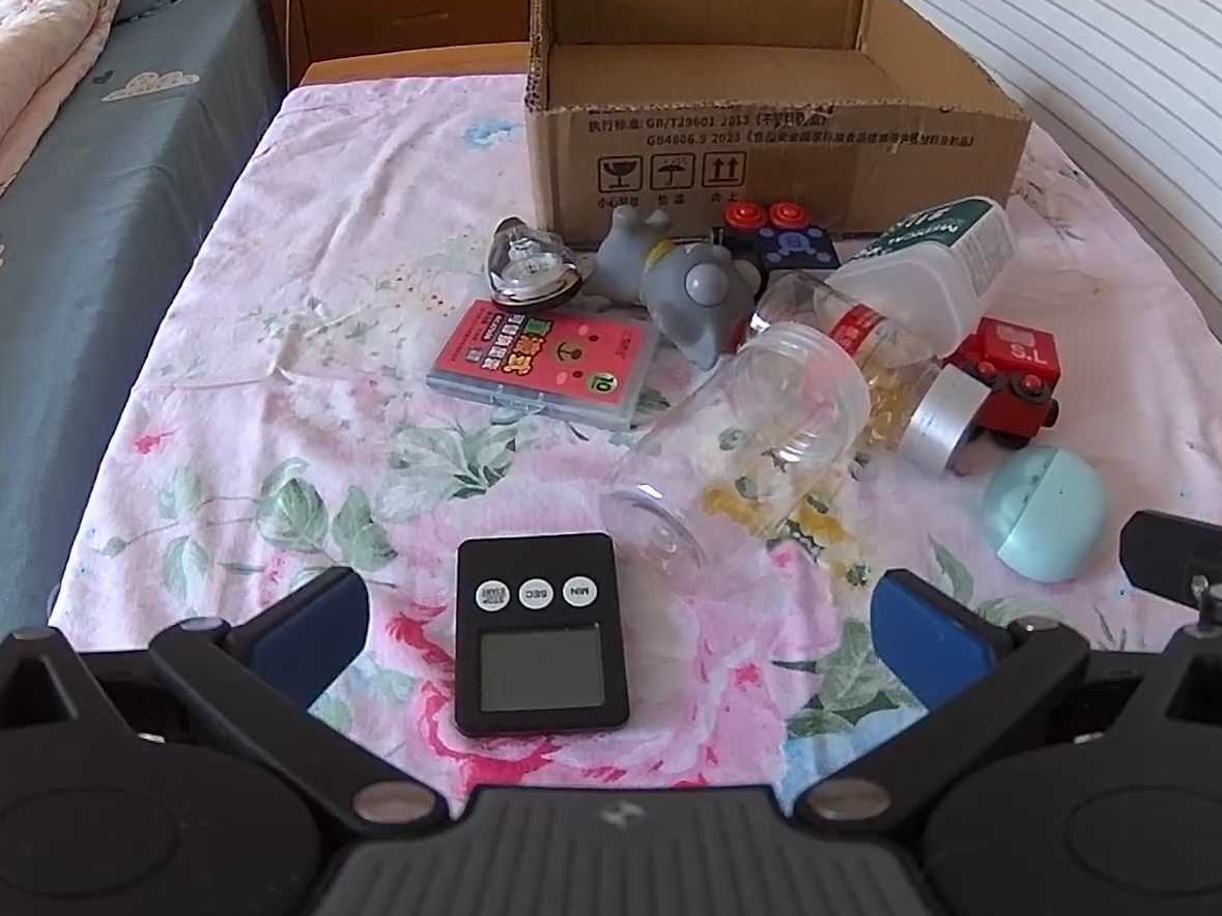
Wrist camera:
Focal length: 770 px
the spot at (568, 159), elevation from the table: 2 inches
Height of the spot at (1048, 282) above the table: 0 inches
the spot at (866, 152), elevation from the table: 2 inches
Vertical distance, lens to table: 9 inches
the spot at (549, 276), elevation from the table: 1 inch
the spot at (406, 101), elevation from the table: 0 inches
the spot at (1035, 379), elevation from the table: 1 inch
